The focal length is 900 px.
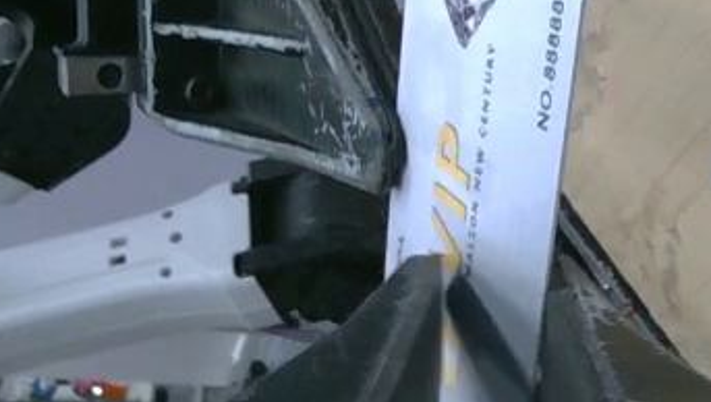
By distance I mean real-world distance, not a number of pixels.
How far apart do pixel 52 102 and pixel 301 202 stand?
0.15 meters

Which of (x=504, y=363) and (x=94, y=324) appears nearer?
(x=504, y=363)

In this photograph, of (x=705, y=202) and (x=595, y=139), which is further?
(x=595, y=139)

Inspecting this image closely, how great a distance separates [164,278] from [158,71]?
0.822 ft

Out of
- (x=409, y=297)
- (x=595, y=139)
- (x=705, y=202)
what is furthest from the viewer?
(x=595, y=139)

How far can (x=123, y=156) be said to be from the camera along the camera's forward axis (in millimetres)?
752

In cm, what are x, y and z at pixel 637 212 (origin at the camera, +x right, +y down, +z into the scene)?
(13.8, 0.6, 42.7)

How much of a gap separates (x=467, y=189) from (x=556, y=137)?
0.087ft

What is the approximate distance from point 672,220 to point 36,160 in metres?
0.27

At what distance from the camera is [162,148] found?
75.7cm

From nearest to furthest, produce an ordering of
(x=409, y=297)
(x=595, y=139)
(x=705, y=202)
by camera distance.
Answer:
(x=409, y=297), (x=705, y=202), (x=595, y=139)

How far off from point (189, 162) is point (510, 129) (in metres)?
0.66

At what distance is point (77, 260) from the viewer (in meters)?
0.47

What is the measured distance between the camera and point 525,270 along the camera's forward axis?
130 millimetres

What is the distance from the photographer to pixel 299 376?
0.09m

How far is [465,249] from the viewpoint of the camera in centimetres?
14.5

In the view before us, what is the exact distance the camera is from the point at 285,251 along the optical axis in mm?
440

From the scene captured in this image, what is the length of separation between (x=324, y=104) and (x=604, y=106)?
319 mm

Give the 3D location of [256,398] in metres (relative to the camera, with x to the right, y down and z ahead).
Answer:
(-0.009, 0.018, 0.087)

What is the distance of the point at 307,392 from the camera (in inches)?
3.44

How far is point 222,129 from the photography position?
205 mm

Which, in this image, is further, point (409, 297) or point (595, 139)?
point (595, 139)

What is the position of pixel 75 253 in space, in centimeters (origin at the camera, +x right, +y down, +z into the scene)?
(-13.5, 2.5, 47.4)
